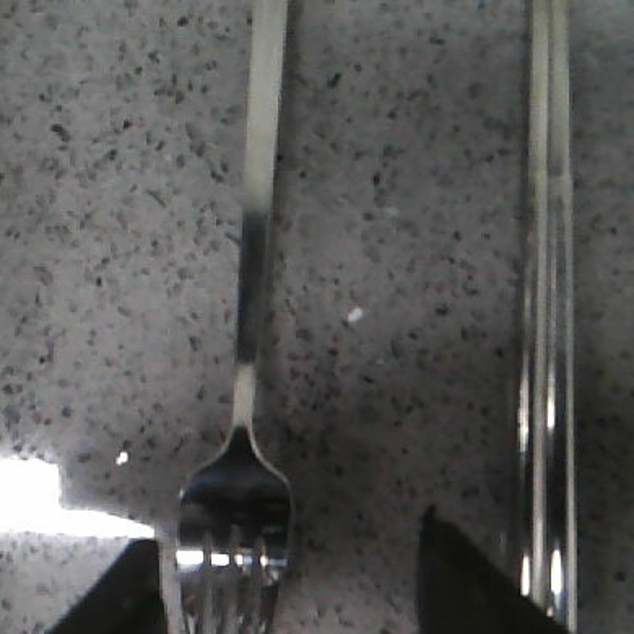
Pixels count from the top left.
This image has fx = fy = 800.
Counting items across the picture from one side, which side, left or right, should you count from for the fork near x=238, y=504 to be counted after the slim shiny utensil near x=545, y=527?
right

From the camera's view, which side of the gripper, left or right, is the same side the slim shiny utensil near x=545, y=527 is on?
right

